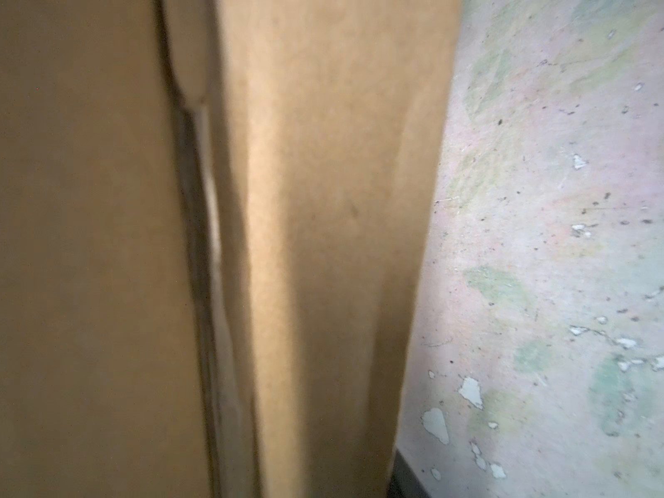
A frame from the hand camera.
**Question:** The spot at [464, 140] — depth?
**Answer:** 0.19 m

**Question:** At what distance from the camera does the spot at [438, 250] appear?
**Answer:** 0.20 m

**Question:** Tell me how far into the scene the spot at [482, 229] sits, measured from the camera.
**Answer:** 0.18 m

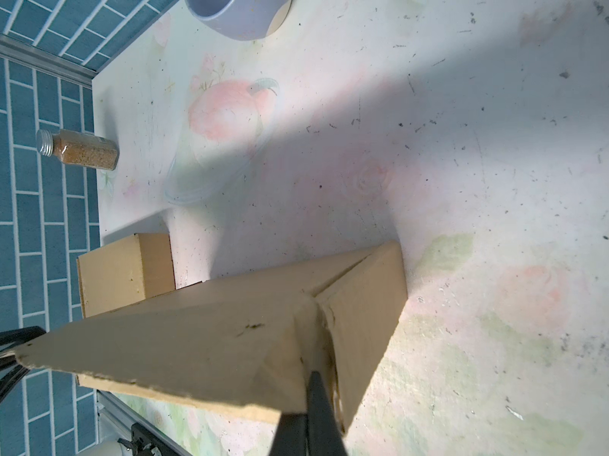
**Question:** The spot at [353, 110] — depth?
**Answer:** 0.27 m

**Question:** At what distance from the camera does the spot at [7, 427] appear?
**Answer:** 0.52 m

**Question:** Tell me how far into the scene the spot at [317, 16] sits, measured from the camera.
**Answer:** 0.29 m

